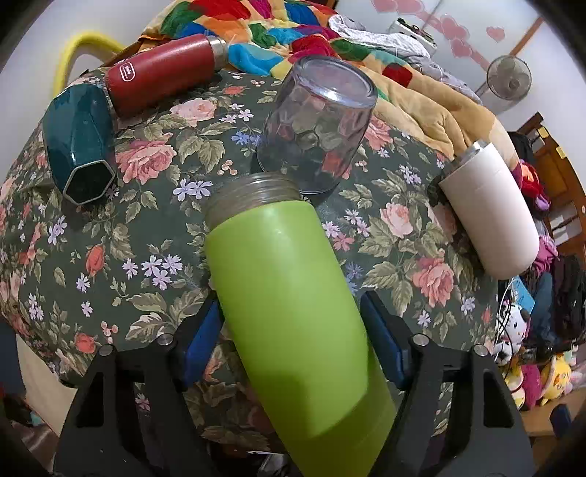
Would you say the point at <285, 212> or the point at <359, 258> is farther from the camera? Format: JSON
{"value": "point at <359, 258>"}
I'd like the distance from the camera to the point at <249, 263>. In inches, please. Format: JSON
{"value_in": 3.3}
How far from the camera would you say the point at <354, 358> is? In inches, please. Format: JSON
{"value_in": 3.1}
depth check: the point at <222, 93> beyond the point at <367, 287>? Format: JSON
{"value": true}
How far does the point at <251, 157> lie from the point of view of this shot? In inches, please. Format: JSON
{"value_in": 6.5}
